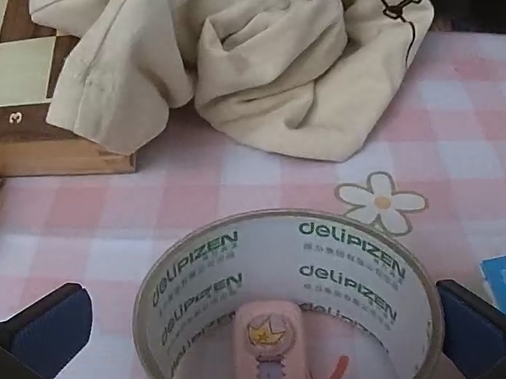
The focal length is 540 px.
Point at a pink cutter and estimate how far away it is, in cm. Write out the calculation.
Position in the image: (273, 370)
Opposite edges: (235, 368), (308, 366)
Size in the image = √((308 - 235)² + (368 - 366)²) = 73 px
Physical size ≈ 2.3 cm
Distance = focal length · physical size / size in the image = 540 · 2.3 / 73 = 17.0 cm
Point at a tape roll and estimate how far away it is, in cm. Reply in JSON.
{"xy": [287, 316], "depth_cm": 17.6}
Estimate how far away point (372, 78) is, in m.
0.261
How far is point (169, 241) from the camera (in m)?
0.219
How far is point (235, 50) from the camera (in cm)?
23.4
